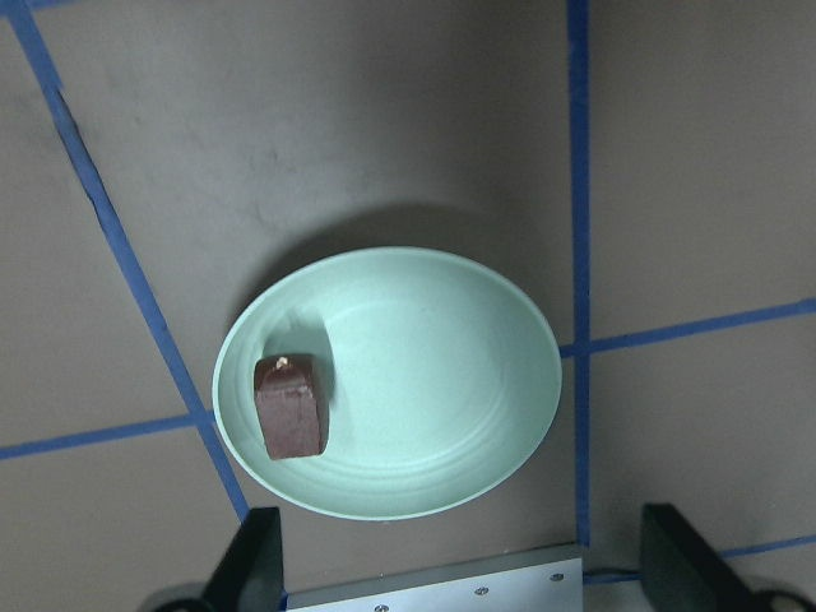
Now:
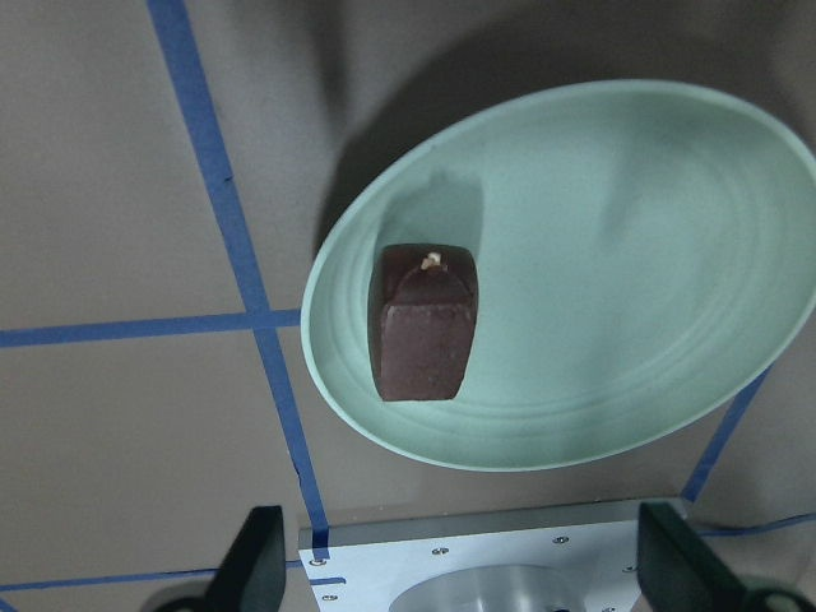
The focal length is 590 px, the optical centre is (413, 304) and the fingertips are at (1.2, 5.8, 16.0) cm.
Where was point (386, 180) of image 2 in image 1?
[249, 313]
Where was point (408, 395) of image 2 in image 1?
[287, 454]
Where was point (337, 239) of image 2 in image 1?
[226, 353]
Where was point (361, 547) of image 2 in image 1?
[315, 607]
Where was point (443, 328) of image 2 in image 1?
[295, 404]
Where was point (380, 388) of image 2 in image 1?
[268, 451]
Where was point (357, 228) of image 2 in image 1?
[245, 347]
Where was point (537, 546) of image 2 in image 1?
[463, 598]
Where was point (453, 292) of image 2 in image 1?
[296, 380]
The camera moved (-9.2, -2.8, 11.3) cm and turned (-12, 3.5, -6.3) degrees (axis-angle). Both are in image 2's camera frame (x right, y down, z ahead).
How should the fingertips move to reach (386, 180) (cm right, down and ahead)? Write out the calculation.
Match in image 1: (249, 313)
Lens distortion: small
Without the rotation = (249, 313) rotated by (12, -3.5, 6.3) degrees = (212, 166)
Shift in x = 212 − 386 = -174 px
Pixels from centre = 212 − 413 = -201 px
Depth = (focal length × move right − pixels from centre × move ahead) ÷ shift = (590 × (-9.2) − (-201) × 11.3) ÷ (-174) = (-5428 − (-2271.3)) ÷ (-174) = -3156.7 ÷ (-174) = 18.1 cm
Right of the camera = (x − centre x) × depth ÷ focal length = (386 − 413) × 18.1 ÷ 590 = -0.8 cm
Down from the camera = (y − centre y) × depth ÷ focal length = (180 − 304) × 18.1 ÷ 590 = -3.8 cm
Offset = (right, down, depth) − fingertips = (-0.8, -3.8, 18.1) − (1.2, 5.8, 16.0) = (-2.0, -9.6, 2.1) cm
Between the fingers? no
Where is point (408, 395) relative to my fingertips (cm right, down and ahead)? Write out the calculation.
Match in image 1: (287, 454)
Lens distortion: small
Without the rotation = (287, 454) rotated by (12, -3.5, 6.3) degrees = (244, 312)
Shift in x = 244 − 408 = -164 px
Pixels from centre = 244 − 413 = -169 px
Depth = (focal length × move right − pixels from centre × move ahead) ÷ shift = (590 × (-9.2) − (-169) × 11.3) ÷ (-164) = (-5428 − (-1909.7)) ÷ (-164) = -3518.3 ÷ (-164) = 21.5 cm
Right of the camera = (x − centre x) × depth ÷ focal length = (408 − 413) × 21.5 ÷ 590 = -0.2 cm
Down from the camera = (y − centre y) × depth ÷ focal length = (395 − 304) × 21.5 ÷ 590 = 3.3 cm
Offset = (right, down, depth) − fingertips = (-0.2, 3.3, 21.5) − (1.2, 5.8, 16.0) = (-1.4, -2.5, 5.5) cm
Between the fingers? no
